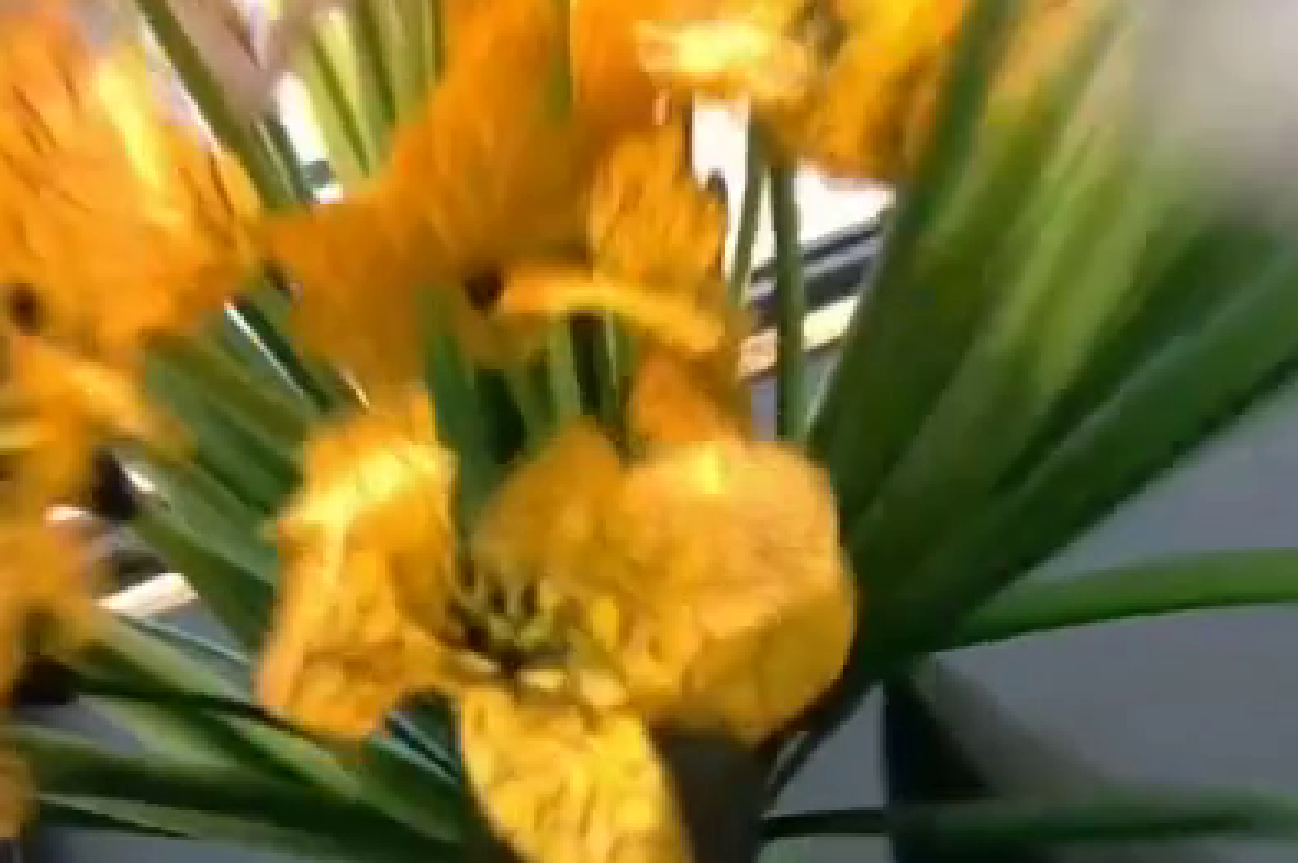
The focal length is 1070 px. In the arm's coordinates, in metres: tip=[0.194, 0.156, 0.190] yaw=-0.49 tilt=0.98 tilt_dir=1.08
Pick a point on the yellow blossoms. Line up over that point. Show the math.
Yellow blossoms: pixel (561, 587)
Where the gripper would land: (830, 703)
Error right in the image ≈ -0.024 m
Error up in the image ≈ -0.004 m
Image right, in the arm's axes = (cos(yaw), sin(yaw)) = (cos(-0.49), sin(-0.49)) = (0.882, -0.471)
Image up, in the arm's axes = (-sin(yaw), cos(yaw)) = (0.471, 0.882)
Move = error right × image right + error up × image up = -0.024 × (0.882, -0.471) + (-0.004) × (0.471, 0.882) = (-0.023, 0.008) m
Target = tip + move = (0.194, 0.156) + (-0.023, 0.008) = (0.171, 0.164) m
Distance to move = √((-0.023)² + 0.008²) = 0.024 m
Lined up before the move (within 0.02 m)? 0.024 ≥ 0.02, so no
